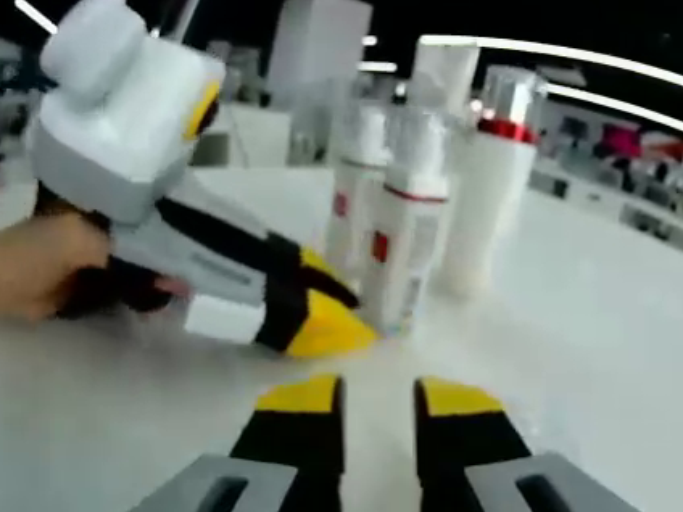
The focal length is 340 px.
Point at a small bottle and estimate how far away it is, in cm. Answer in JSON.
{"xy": [413, 197], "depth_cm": 17.3}
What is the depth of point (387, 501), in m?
0.09
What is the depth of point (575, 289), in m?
0.30
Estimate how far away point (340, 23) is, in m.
3.54
